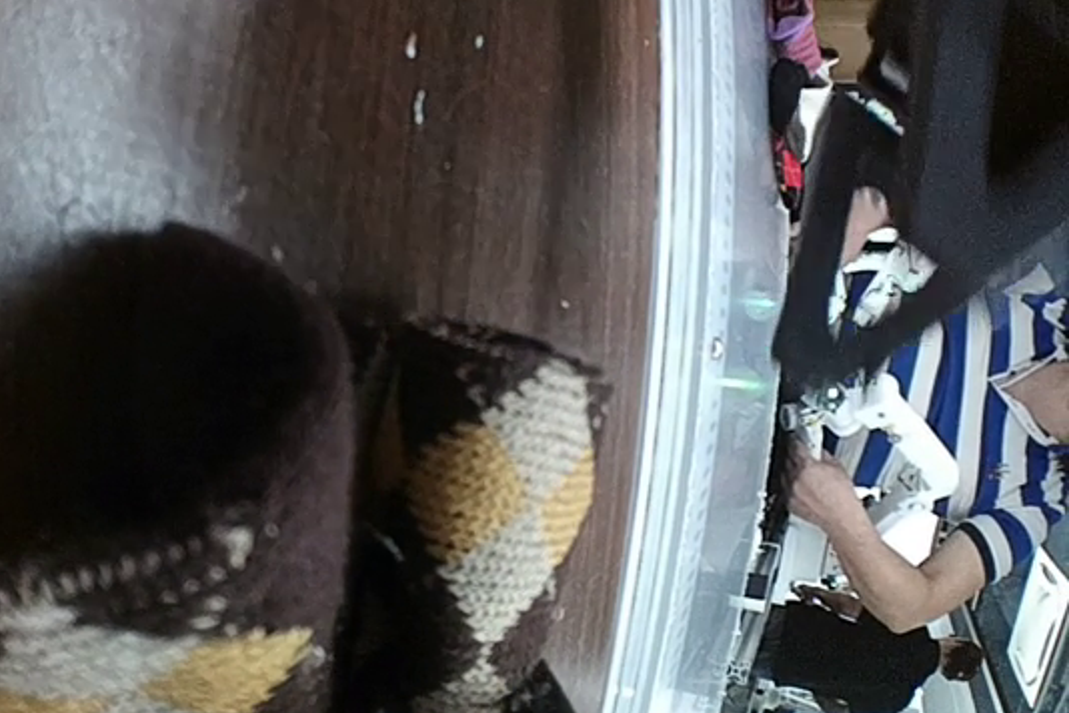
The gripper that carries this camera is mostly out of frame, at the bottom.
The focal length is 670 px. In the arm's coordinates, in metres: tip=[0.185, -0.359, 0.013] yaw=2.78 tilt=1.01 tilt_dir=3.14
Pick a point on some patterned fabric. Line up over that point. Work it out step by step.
Patterned fabric: at (163, 655)
Spot straight below the gripper: (380, 655)
Error right in the picture: about -0.051 m
Error up in the picture: about 0.035 m
Picture right, in the arm's axes = (cos(yaw), sin(yaw)) = (cos(2.78), sin(2.78)) = (-0.935, 0.354)
Picture up, in the arm's axes = (-sin(yaw), cos(yaw)) = (-0.354, -0.935)
Move = error right * picture right + error up * picture up = -0.051 * (-0.935, 0.354) + 0.035 * (-0.354, -0.935) = (0.035, -0.051) m
Target = tip + move = (0.185, -0.359) + (0.035, -0.051) = (0.220, -0.410) m
Distance to move = sqrt(0.035^2 + (-0.051)^2) = 0.062 m
Lined up already (within 0.02 m)? 0.062 >= 0.02, so no
